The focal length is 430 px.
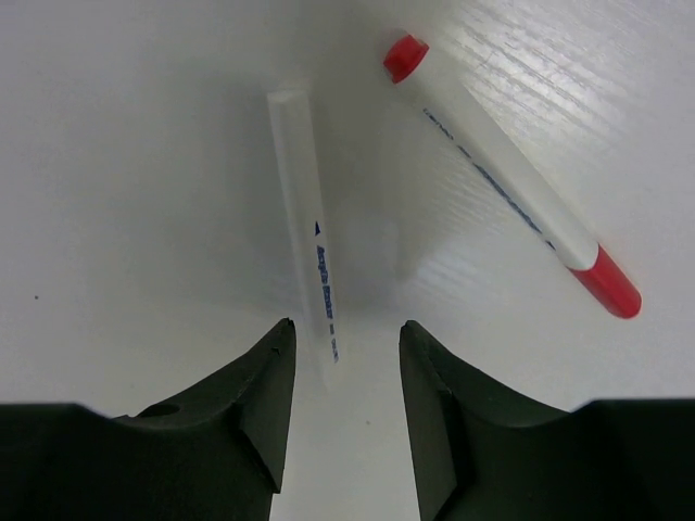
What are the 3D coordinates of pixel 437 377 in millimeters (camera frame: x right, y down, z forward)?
(18, 24, 93)

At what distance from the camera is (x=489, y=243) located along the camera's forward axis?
0.488ft

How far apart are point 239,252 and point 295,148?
0.05 meters

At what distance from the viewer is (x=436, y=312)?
168 millimetres

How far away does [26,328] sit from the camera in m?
0.19

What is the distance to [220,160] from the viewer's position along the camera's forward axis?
0.14 metres

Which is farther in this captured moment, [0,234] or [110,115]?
[0,234]

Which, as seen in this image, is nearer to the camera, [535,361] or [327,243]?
[327,243]

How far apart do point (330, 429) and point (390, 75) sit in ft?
0.55

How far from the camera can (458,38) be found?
0.12 metres

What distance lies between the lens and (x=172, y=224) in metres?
0.15

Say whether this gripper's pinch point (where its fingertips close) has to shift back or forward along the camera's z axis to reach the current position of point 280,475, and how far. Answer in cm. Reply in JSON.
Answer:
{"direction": "back", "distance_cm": 3.5}

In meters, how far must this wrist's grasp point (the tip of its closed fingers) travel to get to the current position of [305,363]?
0.05

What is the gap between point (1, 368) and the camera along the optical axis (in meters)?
0.21

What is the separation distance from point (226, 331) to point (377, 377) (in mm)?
69

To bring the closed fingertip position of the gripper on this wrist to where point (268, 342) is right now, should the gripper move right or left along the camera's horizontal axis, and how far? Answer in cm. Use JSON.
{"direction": "left", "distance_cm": 2.1}

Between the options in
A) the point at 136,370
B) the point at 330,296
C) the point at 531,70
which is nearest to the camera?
the point at 531,70

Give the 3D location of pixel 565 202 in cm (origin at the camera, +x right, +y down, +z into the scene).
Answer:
(6.8, -2.1, 13.8)

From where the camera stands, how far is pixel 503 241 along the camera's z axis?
148 mm

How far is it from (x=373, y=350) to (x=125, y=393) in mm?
129

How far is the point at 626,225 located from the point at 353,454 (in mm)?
168

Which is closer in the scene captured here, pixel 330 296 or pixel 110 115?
pixel 110 115

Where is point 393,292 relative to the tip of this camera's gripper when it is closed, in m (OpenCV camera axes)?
(0.017, -0.011, 0.015)

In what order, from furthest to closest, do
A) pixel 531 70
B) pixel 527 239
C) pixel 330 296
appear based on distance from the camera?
pixel 330 296, pixel 527 239, pixel 531 70

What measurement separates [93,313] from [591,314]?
0.20 metres

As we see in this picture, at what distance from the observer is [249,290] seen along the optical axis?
0.17 m

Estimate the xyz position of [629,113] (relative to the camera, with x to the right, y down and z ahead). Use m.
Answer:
(0.079, -0.044, 0.121)
